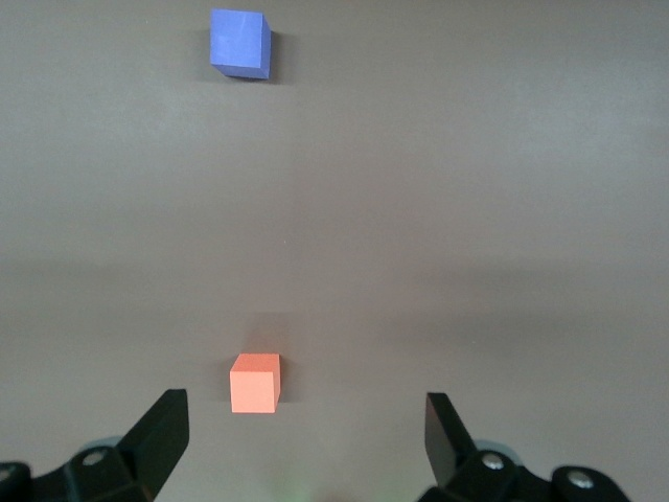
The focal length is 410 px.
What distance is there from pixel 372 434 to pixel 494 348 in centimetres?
23.3

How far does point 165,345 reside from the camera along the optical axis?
1.989ft

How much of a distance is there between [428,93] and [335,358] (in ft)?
1.304

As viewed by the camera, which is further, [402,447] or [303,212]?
[402,447]

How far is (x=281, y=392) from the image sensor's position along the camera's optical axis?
623 mm

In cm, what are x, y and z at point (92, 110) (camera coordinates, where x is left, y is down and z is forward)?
(32.8, -19.1, 53.7)

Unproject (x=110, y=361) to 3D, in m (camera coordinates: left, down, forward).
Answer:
(0.346, 0.166, 0.611)

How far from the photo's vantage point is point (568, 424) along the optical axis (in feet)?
2.077

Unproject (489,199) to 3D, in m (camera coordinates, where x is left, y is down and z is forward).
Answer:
(-0.213, -0.074, 0.563)

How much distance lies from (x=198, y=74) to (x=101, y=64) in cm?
12.6

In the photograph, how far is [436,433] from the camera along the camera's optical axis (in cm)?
13.2

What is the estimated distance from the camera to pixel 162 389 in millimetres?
621

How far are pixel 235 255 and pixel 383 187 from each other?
229 mm

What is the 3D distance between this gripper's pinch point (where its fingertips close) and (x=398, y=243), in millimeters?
429

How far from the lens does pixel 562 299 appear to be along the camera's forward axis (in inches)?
23.32

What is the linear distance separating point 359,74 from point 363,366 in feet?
1.362

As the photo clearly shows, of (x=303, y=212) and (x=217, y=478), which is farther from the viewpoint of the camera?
(x=217, y=478)

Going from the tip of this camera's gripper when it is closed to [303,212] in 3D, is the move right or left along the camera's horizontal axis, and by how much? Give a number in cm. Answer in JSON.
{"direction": "left", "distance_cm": 3.6}

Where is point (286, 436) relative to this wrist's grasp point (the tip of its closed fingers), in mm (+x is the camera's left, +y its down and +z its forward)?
(69, 232, 474)

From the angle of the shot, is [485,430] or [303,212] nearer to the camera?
[303,212]

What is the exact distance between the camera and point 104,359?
611 mm

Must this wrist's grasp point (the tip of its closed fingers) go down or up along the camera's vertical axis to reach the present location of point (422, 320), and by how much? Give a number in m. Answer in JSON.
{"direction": "down", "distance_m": 0.041}

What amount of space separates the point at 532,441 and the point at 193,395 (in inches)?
21.25

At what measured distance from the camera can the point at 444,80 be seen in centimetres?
53.1

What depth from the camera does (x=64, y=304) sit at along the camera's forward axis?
593mm
